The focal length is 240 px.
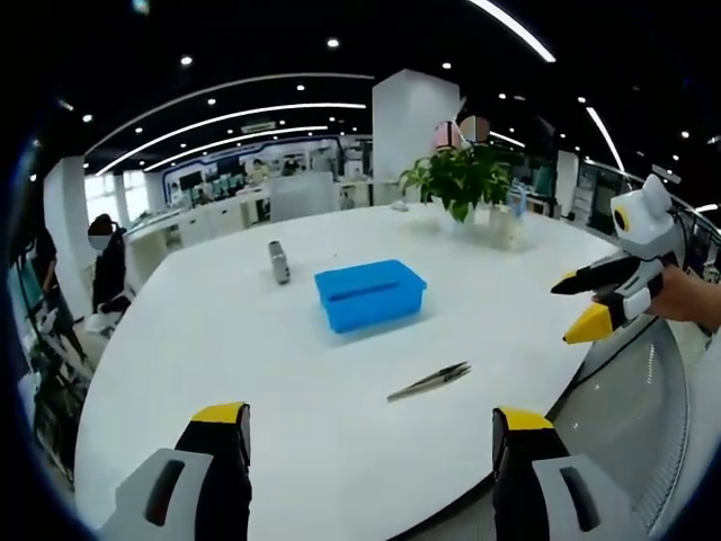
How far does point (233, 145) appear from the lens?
3.874 meters

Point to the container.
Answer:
(371, 294)

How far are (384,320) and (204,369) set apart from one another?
311mm

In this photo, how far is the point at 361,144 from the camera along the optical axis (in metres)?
4.846

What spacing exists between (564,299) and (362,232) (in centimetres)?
67.3

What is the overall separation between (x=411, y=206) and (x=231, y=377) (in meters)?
1.199

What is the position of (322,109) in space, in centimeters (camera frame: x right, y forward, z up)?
(-115.6, 410.2, 413.8)

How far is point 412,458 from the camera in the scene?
199mm

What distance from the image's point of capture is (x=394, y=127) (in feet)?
9.431

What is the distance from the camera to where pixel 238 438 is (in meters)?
0.067

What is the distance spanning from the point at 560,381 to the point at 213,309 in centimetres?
65.4

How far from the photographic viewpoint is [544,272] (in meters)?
0.556

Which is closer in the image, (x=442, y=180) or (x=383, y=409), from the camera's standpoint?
(x=383, y=409)

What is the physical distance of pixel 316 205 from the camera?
64.30 inches

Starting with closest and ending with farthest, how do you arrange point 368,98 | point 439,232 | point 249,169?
point 439,232, point 368,98, point 249,169

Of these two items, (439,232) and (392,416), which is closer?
(392,416)

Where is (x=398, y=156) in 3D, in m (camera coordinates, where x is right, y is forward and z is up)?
(0.352, 3.033, 1.991)

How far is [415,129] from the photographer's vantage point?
2638 millimetres
